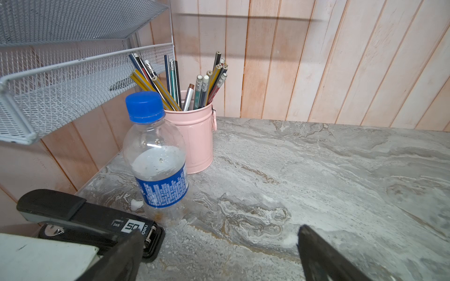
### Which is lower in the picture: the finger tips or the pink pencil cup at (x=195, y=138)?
the finger tips

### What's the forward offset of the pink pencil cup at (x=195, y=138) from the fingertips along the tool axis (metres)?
0.165 m

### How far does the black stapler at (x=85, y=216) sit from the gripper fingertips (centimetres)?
16.7 cm

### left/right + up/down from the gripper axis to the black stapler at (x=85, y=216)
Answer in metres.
left: 0.147 m and down: 0.055 m

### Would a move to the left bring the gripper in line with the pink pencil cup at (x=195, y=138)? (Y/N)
Y

